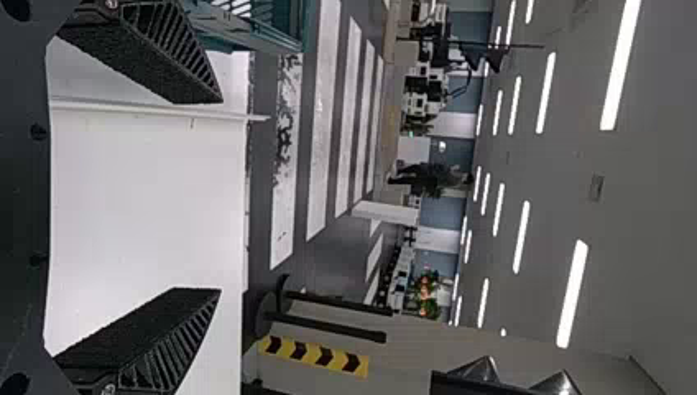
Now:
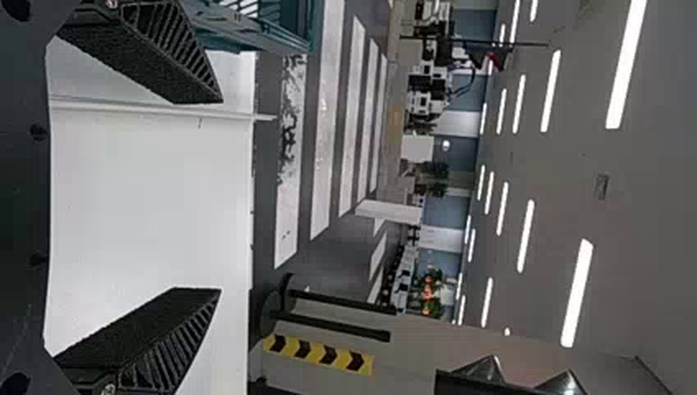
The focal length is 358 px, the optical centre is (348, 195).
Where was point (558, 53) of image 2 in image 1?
[553, 55]
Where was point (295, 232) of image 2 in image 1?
[291, 233]
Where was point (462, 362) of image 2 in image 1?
[458, 363]
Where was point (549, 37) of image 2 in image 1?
[544, 39]
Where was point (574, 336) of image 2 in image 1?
[569, 337]
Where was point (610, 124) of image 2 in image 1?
[605, 125]
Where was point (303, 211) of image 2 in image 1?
[299, 212]
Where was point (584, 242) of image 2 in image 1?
[579, 243]
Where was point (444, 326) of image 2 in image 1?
[440, 327]
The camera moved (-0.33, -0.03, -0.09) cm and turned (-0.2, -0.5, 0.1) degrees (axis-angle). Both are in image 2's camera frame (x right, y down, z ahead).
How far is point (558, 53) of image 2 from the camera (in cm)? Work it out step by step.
Match in image 1: (553, 55)
Lens distortion: small
Without the rotation = (553, 55) rotated by (0.2, 0.5, -0.1) degrees = (557, 52)
Parallax in x = 557 - 558 = -1 px, too small to triangulate
Estimated depth ≈ 554.2 cm
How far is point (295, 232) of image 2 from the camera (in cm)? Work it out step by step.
Match in image 1: (291, 233)
Lens distortion: small
Without the rotation = (291, 233) rotated by (0.2, 0.5, -0.1) degrees = (294, 232)
Parallax in x = 294 - 295 = -1 px, too small to triangulate
Estimated depth ≈ 292.4 cm
